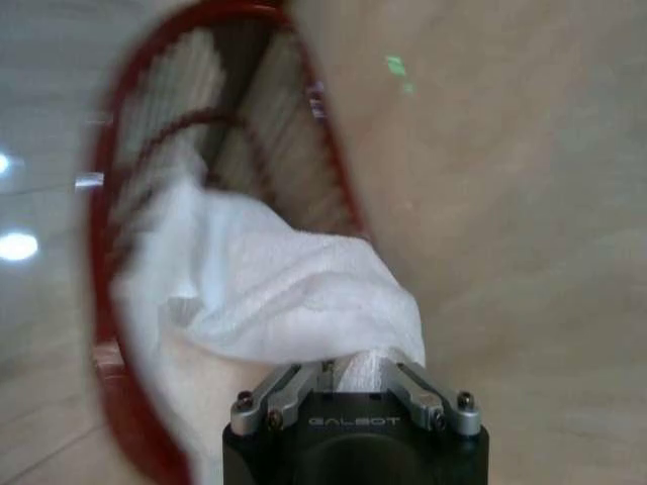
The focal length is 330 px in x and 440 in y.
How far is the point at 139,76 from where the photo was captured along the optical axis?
245 mm

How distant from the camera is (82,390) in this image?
0.553 metres
